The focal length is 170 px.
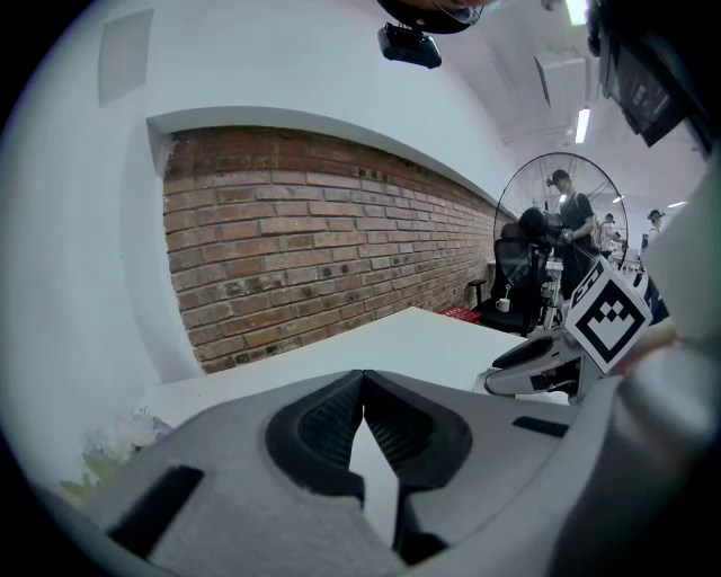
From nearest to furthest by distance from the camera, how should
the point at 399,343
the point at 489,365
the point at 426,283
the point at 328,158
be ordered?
the point at 489,365 → the point at 399,343 → the point at 328,158 → the point at 426,283

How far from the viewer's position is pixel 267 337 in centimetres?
53.0

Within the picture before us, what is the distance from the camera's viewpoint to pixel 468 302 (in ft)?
4.60

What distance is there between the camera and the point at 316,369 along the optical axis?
31.3 cm

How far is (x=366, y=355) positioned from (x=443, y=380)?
161 millimetres

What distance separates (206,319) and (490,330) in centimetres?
80.8

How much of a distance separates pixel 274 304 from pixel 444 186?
126.6 cm

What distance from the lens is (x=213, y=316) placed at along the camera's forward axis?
42.8cm

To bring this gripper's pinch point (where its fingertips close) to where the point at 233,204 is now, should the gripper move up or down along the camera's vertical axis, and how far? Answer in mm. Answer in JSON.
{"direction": "up", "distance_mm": 308}

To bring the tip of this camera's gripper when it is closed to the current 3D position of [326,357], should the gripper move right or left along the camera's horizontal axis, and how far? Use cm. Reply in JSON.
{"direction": "left", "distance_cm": 8.2}

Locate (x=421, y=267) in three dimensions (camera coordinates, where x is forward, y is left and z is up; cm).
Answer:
(94.8, -35.6, 11.3)

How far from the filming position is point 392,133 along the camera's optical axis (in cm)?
54.6

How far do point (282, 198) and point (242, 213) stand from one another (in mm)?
138

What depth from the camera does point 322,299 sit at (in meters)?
0.63

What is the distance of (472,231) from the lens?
1.34 metres

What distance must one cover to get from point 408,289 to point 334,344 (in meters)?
0.61

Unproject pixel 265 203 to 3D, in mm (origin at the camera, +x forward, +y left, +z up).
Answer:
(477, 307, 271)

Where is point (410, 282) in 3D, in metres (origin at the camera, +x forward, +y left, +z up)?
(0.904, -0.274, 0.026)

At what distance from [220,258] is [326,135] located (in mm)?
606

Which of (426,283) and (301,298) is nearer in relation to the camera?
(301,298)

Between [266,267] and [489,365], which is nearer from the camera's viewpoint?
[489,365]

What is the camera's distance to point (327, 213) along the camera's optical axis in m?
0.60

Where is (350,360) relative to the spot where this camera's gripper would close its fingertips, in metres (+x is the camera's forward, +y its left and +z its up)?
(0.229, 0.028, -0.099)

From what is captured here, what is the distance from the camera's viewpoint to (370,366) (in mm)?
313

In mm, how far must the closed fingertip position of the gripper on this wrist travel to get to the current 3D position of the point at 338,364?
245

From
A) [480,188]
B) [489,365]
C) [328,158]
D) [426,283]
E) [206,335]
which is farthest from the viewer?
[480,188]

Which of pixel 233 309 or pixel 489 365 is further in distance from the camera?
pixel 233 309
